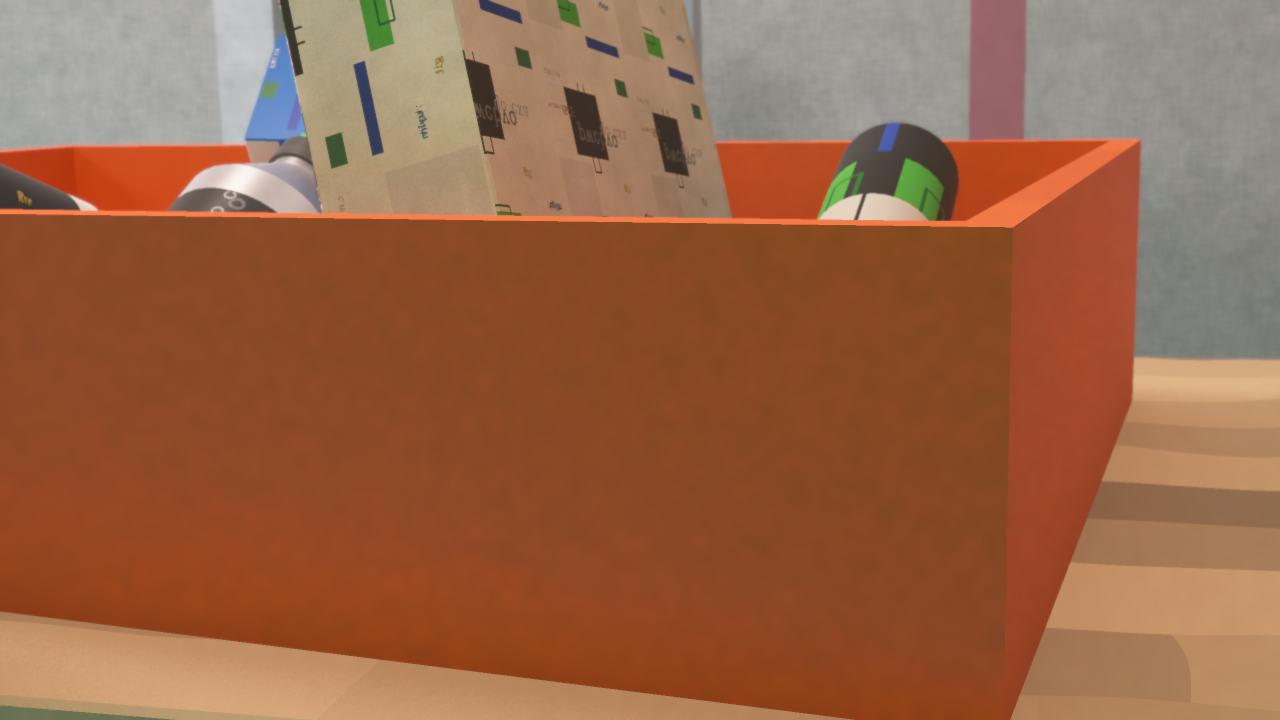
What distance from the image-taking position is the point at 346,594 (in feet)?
1.421

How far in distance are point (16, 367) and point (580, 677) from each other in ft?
0.623

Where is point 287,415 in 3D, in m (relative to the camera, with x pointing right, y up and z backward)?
(-0.095, -0.015, -0.430)

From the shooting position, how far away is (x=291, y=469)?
43.2 cm

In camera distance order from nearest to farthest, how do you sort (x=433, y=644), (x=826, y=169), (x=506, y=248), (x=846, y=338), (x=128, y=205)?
(x=846, y=338) → (x=506, y=248) → (x=433, y=644) → (x=826, y=169) → (x=128, y=205)

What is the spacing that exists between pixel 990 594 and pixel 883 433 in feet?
0.146

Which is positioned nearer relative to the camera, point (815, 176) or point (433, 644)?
point (433, 644)

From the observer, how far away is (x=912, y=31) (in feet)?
12.187

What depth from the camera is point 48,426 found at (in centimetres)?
46.0

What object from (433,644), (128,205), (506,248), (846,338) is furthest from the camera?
(128,205)

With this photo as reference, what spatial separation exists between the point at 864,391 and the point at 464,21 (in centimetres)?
18.2

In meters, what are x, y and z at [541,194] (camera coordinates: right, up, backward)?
(-0.031, 0.052, -0.497)

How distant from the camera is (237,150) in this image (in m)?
0.877

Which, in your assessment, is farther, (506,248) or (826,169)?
(826,169)

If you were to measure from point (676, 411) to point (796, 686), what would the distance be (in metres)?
0.074

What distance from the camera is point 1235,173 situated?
3664mm

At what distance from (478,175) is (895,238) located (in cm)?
15.3

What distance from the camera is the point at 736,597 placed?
39.1 cm

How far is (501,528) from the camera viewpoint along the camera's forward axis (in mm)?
412

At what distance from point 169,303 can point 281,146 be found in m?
0.279

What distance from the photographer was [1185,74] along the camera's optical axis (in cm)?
364.1

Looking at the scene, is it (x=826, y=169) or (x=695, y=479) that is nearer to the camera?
(x=695, y=479)

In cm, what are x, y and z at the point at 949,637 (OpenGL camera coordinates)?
(7.3, -6.5, -37.4)
